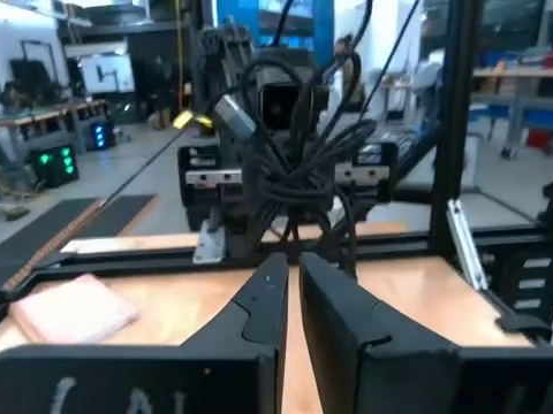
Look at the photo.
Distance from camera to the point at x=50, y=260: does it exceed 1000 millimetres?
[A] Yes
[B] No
[B] No

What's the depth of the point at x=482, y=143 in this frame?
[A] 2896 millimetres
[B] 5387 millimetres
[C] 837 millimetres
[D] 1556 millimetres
[B] 5387 millimetres

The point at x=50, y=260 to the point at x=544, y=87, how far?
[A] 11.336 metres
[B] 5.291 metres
[B] 5.291 metres

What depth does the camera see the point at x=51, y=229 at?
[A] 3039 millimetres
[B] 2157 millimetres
[A] 3039 millimetres

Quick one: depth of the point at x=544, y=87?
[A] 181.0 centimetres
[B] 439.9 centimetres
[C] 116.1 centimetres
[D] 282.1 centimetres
[B] 439.9 centimetres

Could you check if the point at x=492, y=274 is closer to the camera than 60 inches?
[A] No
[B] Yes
[B] Yes

